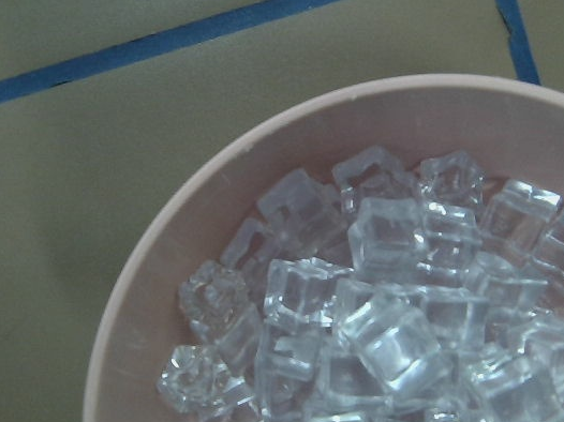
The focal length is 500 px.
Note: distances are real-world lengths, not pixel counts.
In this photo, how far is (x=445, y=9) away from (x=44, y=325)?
0.787 ft

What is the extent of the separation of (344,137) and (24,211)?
15.8 cm

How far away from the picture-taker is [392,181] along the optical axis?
0.614 ft

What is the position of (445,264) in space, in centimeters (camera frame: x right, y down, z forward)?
(5.9, 1.9, 17.9)

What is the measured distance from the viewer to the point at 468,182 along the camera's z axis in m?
0.186

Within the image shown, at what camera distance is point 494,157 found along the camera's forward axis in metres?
0.180

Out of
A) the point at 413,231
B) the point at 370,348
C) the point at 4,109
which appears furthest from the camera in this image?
the point at 4,109

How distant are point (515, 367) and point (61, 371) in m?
0.194

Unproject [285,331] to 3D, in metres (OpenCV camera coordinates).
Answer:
(0.001, 0.045, 0.183)

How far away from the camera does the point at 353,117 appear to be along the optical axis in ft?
0.489

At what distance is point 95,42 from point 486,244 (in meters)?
0.191

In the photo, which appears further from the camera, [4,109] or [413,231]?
[4,109]

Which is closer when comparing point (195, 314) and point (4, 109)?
point (195, 314)

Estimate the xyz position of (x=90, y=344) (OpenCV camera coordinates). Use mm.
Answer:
(-90, 63, 231)

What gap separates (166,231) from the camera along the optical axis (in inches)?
5.43

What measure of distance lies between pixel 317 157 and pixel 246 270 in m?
0.050

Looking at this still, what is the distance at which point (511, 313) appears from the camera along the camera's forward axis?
0.596ft

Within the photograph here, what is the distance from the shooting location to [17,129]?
23.0 cm

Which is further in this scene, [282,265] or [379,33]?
[379,33]

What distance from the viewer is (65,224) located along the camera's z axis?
23.1cm

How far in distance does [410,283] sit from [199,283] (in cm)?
7.6

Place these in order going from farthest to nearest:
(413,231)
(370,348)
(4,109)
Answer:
(4,109) → (413,231) → (370,348)

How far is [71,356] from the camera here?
0.758ft
